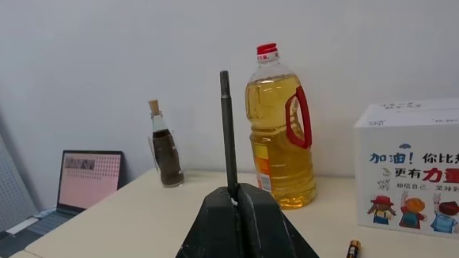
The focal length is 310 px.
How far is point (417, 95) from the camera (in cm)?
48.9
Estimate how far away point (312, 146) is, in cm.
60.9
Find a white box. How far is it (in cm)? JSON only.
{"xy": [407, 142], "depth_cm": 37.8}
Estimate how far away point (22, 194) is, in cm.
144.9
